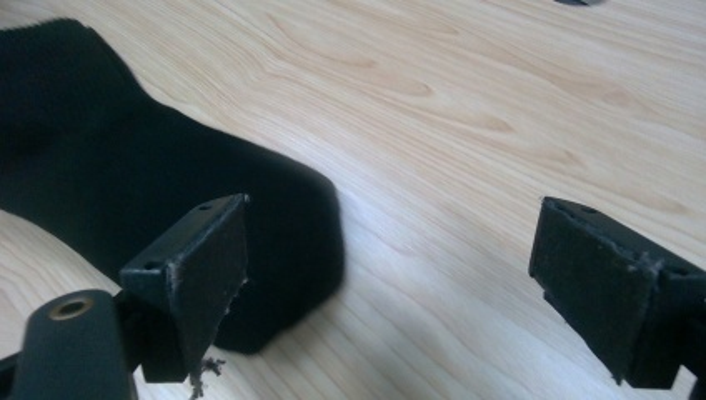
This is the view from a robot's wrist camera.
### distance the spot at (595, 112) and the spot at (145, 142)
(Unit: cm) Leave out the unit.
24.4

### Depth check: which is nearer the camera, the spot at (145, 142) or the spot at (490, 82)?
spot at (145, 142)

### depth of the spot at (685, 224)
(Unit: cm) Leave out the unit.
16.1

